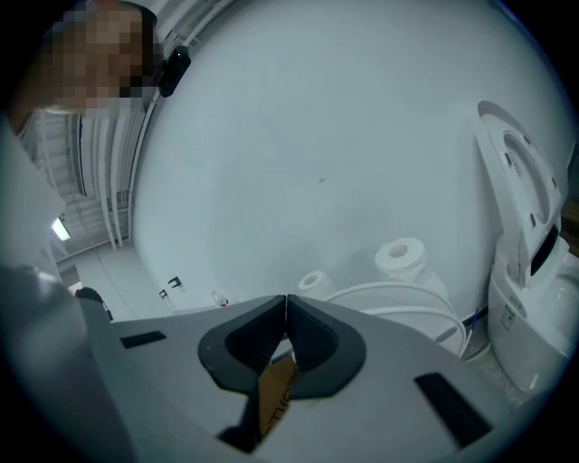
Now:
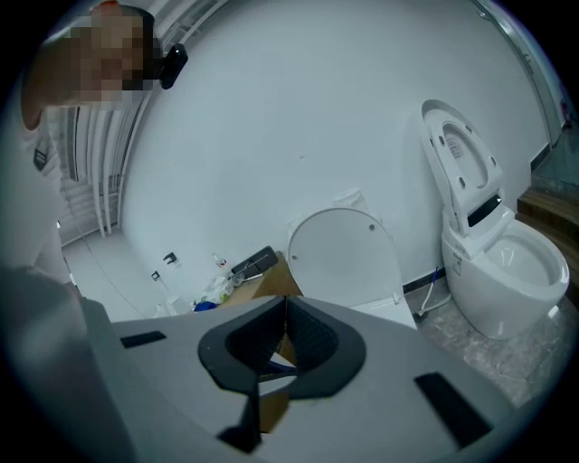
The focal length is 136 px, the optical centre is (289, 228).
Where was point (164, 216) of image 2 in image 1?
[167, 239]
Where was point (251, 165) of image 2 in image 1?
[253, 190]
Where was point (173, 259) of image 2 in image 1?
[178, 284]
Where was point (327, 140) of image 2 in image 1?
[358, 155]
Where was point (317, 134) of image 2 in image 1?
[342, 146]
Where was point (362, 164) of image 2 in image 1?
[407, 189]
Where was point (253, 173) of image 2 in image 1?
[256, 201]
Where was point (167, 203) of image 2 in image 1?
[169, 226]
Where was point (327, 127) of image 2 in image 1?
[357, 135]
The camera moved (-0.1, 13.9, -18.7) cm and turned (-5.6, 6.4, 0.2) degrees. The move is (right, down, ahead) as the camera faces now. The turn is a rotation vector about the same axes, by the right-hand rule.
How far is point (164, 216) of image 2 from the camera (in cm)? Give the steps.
Same point in image 1: (167, 239)
Lens distortion: too large to triangulate
Depth by eye ≈ 113.5 cm
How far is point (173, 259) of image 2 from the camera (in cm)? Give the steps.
Same point in image 1: (178, 284)
Lens distortion: too large to triangulate
Depth by eye ≈ 133.3 cm
